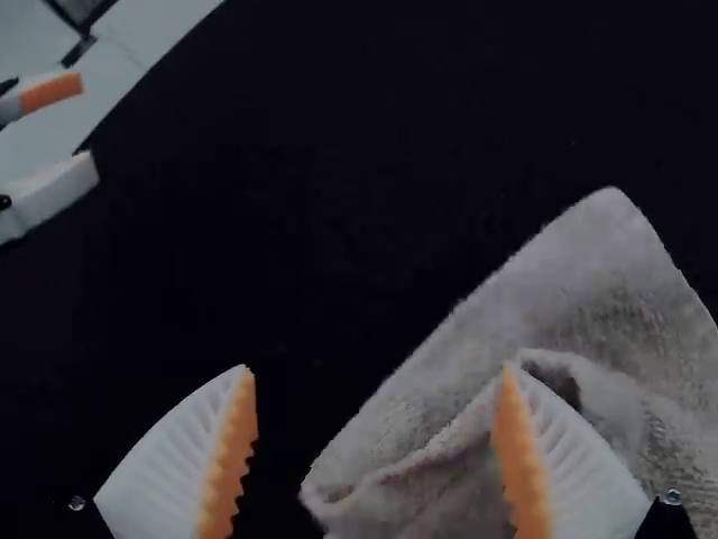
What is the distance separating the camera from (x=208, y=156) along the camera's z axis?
0.34 meters

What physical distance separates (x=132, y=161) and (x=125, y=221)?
55mm

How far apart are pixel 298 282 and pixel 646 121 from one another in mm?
173

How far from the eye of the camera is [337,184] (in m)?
0.29

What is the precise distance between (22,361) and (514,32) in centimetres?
35.1

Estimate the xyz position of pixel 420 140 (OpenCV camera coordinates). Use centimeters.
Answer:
(2.5, -6.7, 28.5)

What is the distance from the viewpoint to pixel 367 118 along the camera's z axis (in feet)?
1.01

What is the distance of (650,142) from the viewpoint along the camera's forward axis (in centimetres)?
23.5

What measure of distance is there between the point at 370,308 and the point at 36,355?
0.725 feet

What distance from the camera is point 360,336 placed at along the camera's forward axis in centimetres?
24.6

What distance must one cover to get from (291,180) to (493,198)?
10.6cm

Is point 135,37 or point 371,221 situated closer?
point 371,221

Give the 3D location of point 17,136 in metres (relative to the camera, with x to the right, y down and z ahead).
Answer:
(-0.370, -0.155, 0.535)

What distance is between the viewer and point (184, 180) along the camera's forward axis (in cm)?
34.4

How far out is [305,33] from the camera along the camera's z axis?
14.68 inches

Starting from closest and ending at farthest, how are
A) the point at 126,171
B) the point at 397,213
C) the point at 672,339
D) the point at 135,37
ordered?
the point at 672,339, the point at 397,213, the point at 126,171, the point at 135,37

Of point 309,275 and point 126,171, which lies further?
point 126,171

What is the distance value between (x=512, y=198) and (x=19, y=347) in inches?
12.16

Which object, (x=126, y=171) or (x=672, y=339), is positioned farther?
(x=126, y=171)

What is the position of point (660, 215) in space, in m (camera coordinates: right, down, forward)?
(0.115, -0.027, 0.218)

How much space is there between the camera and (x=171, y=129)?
0.38 m

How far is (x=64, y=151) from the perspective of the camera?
46.1cm

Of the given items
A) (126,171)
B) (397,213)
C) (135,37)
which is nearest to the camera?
(397,213)
